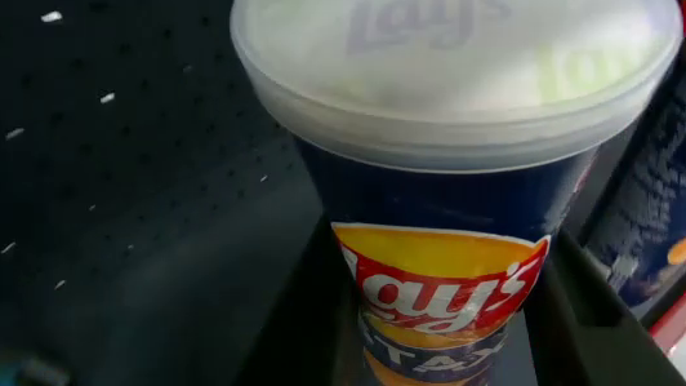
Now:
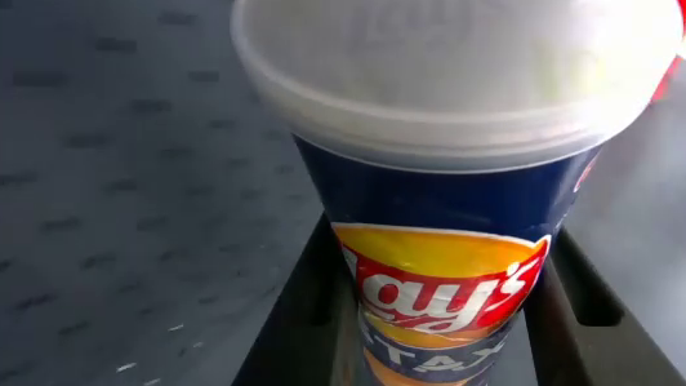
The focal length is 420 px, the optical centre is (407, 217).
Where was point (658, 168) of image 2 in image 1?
out of view
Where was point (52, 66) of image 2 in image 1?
out of view
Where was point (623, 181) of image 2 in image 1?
hidden
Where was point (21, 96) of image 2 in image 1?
out of view
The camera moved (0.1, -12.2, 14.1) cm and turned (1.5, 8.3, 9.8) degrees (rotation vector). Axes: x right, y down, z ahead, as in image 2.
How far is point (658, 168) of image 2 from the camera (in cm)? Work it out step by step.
Match in image 1: out of view, so can't triangulate
Depth ≈ 36.9 cm
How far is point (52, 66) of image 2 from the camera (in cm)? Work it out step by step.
Match in image 1: out of view, so can't triangulate
Depth ≈ 15.2 cm
